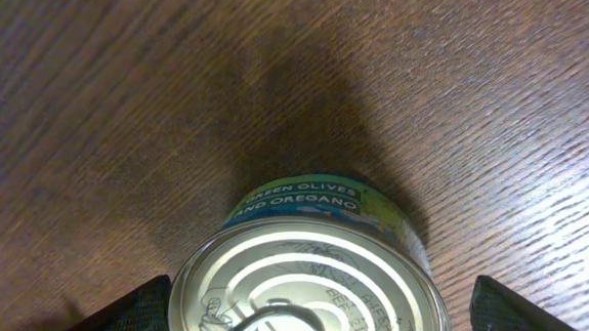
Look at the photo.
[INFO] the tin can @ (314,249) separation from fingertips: 2.1 centimeters
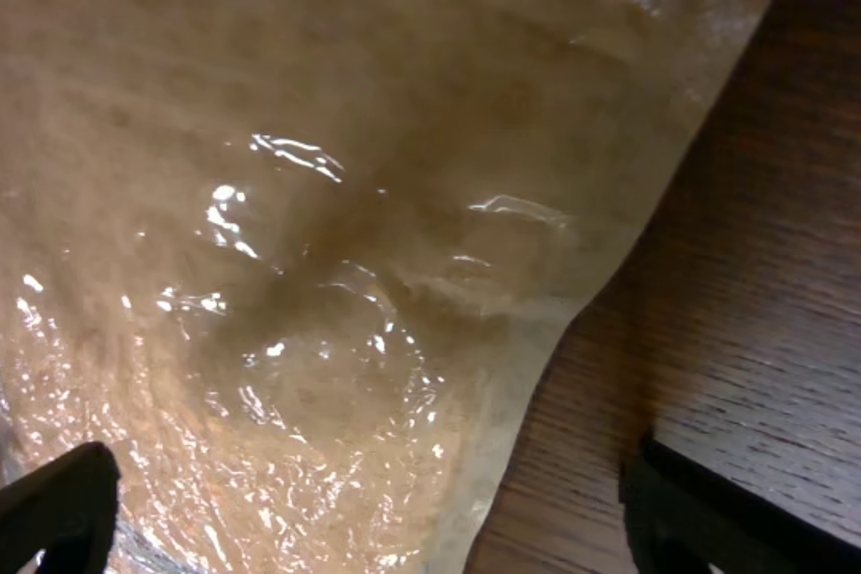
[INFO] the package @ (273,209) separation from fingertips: 5.2 centimeters
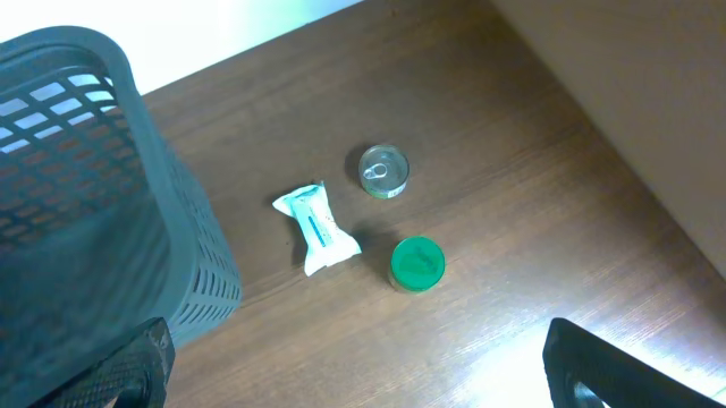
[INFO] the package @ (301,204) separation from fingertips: 43.8 centimeters
